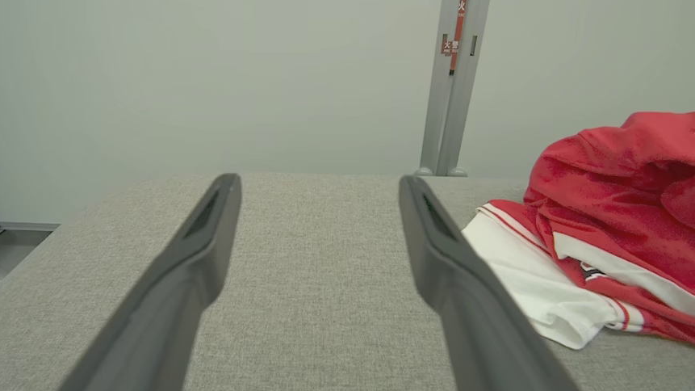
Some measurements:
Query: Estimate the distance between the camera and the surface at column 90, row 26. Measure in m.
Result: I'd estimate 0.634 m.
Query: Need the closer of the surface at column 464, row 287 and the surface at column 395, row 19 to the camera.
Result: the surface at column 464, row 287
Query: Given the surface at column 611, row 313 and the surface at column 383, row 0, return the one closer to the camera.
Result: The surface at column 611, row 313 is in front.
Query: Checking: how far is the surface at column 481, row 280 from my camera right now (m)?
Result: The surface at column 481, row 280 sits about 0.076 m away.
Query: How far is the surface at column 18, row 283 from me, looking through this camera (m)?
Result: 0.311 m from the camera.
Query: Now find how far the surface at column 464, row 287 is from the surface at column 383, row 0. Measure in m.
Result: I'd say 0.672 m.
